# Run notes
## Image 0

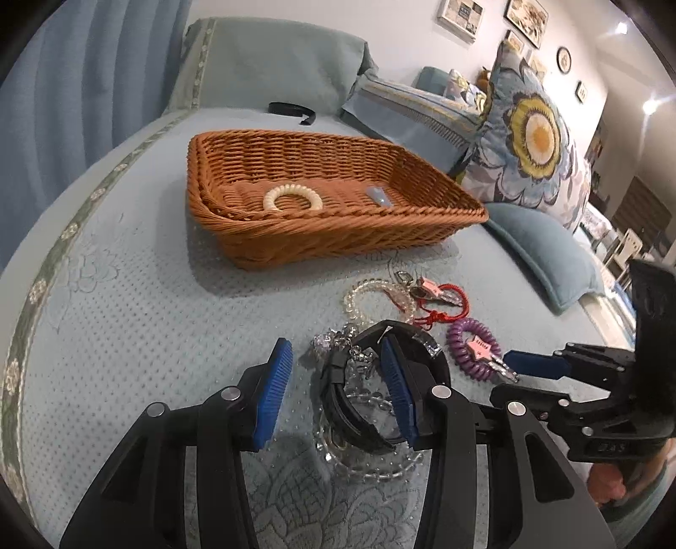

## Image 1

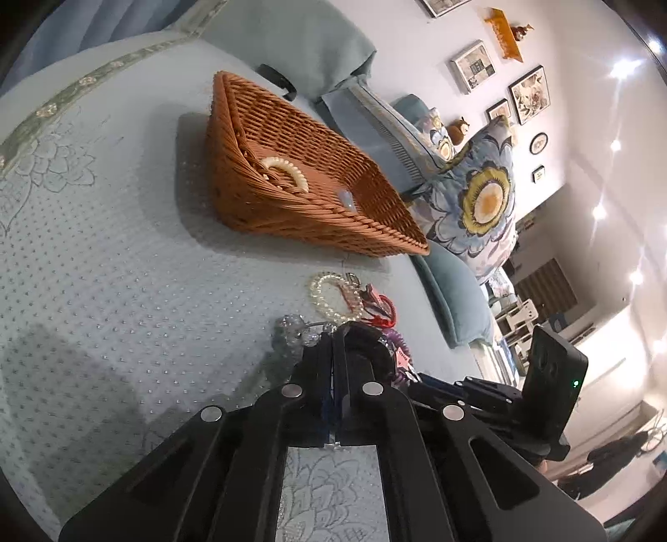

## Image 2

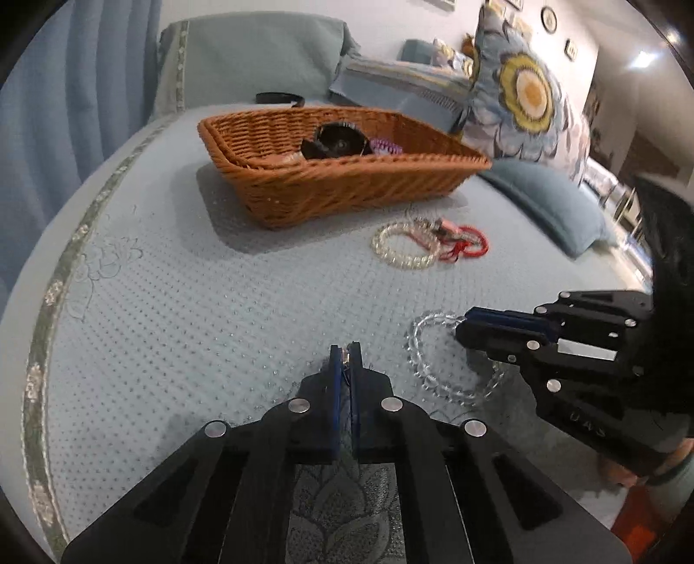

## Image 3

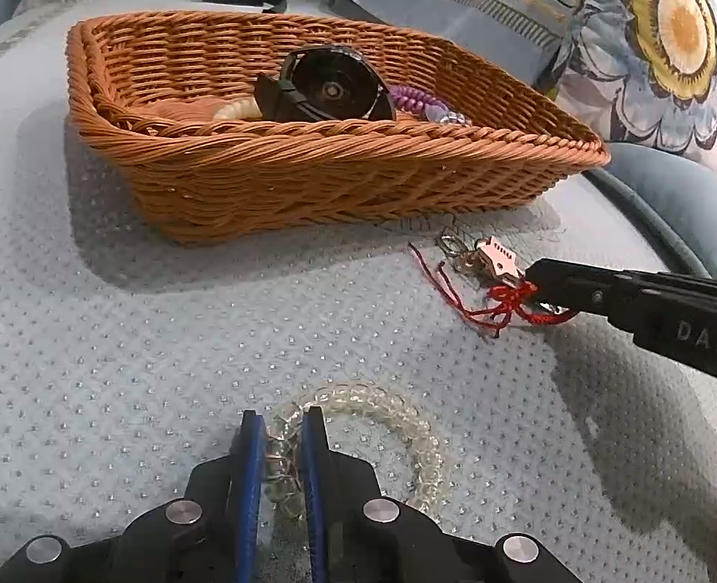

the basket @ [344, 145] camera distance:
0.132 meters.
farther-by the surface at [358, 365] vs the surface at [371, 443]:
0.020 meters.
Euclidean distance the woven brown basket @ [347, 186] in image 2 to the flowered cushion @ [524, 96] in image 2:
0.475 meters.
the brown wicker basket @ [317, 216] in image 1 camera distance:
0.147 meters.
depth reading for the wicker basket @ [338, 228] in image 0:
0.149 meters.
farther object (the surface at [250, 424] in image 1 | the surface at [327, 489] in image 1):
The surface at [327, 489] in image 1.
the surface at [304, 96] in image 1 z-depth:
0.885 meters.
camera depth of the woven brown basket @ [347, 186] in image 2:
0.182 meters.
